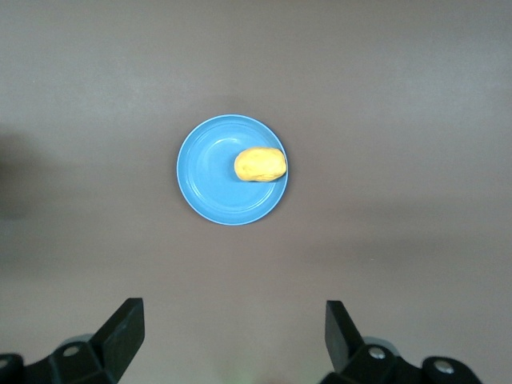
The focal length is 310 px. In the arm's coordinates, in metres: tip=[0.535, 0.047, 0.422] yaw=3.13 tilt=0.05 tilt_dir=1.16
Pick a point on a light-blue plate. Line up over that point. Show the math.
Light-blue plate: pixel (228, 200)
Where the gripper would land: (254, 188)
Error right in the picture ≈ -0.050 m
Error up in the picture ≈ -0.023 m
Picture right, in the arm's axes = (cos(yaw), sin(yaw)) = (cos(3.13), sin(3.13)) = (-1.000, 0.012)
Picture up, in the arm's axes = (-sin(yaw), cos(yaw)) = (-0.012, -1.000)
Move = error right * picture right + error up * picture up = -0.050 * (-1.000, 0.012) + (-0.023) * (-0.012, -1.000) = (0.050, 0.022) m
Goal = tip + move = (0.535, 0.047) + (0.050, 0.022) = (0.585, 0.069) m
Length of the move = sqrt(0.050^2 + 0.022^2) = 0.055 m
Lined up before the move (within 0.02 m)? 0.055 >= 0.02, so no
